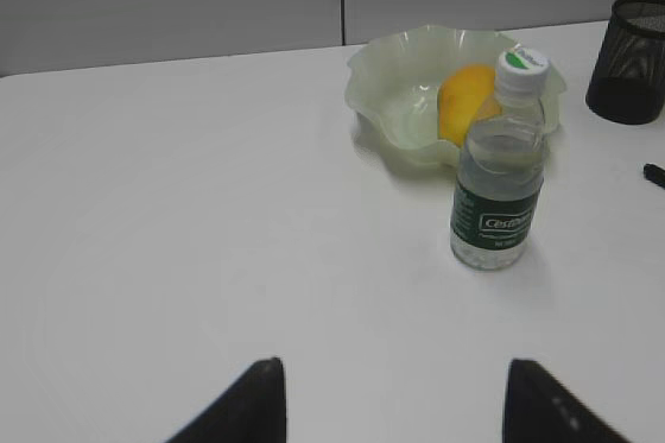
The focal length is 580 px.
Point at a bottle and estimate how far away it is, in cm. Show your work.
Location: (500, 176)
Edge pixels: (460, 152), (543, 164)
Apparent span = sqrt((543 - 460)^2 + (164 - 152)^2) = 84 px
Real span ≈ 5.6 cm
Distance from the camera = focal length * real span / apparent span = 580 * 5.6 / 84 = 38.7 cm
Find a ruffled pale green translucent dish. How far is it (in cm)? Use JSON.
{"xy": [399, 70], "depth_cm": 61.5}
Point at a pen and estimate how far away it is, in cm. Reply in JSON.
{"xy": [656, 173], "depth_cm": 53.5}
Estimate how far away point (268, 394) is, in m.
0.10
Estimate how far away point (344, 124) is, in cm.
59.4
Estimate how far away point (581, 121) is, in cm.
60.3
